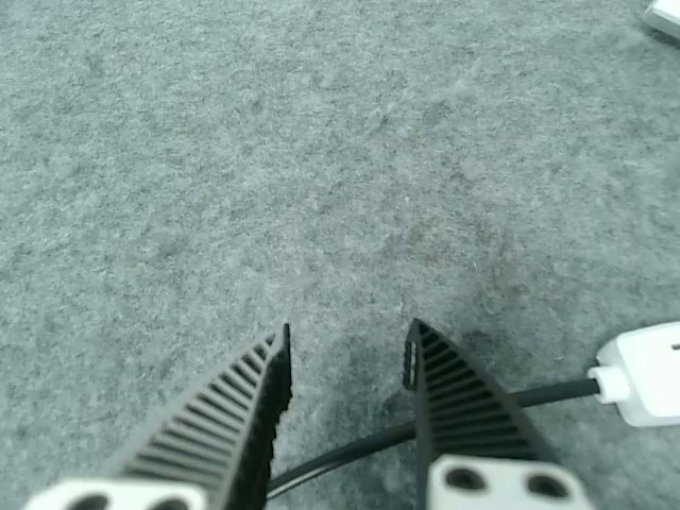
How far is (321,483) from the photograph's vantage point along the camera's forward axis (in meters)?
0.16

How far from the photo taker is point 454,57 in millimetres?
266

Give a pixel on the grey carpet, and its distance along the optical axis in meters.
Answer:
(214, 159), 0.242 meters

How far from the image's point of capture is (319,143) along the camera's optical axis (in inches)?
9.52

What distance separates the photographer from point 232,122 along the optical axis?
25.4 centimetres

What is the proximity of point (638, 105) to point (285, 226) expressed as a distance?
18.5 cm

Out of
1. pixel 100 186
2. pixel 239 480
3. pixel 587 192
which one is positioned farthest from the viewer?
pixel 100 186

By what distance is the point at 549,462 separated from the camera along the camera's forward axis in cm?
8.3

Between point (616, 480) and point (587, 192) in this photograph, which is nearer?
point (616, 480)

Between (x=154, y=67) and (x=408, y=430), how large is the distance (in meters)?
0.24

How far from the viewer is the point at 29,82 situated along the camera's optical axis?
285 mm

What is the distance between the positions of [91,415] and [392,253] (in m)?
0.13

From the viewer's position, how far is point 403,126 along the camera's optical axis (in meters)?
0.24

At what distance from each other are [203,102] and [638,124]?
222 millimetres

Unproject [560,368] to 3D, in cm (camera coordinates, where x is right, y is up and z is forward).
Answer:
(8.2, -4.1, 17.7)

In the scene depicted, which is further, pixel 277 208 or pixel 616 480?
pixel 277 208

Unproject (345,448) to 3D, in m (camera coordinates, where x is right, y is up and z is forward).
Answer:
(0.003, -0.067, 0.166)

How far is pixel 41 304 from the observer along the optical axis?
207 mm
